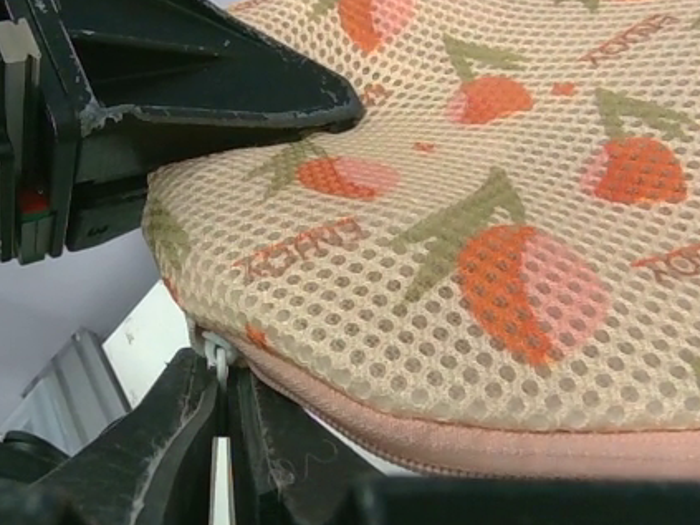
| depth to point (437, 356) | 11.4 centimeters |
| depth reading for point (91, 231) | 17.3 centimeters |
| camera range to point (302, 144) | 17.1 centimeters |
| direct distance point (662, 201)–point (91, 231) | 12.5 centimeters |
| closer to viewer point (632, 138) vs point (634, 17) | Point (632, 138) |
| point (662, 201) depth from viewpoint | 13.8 centimeters |
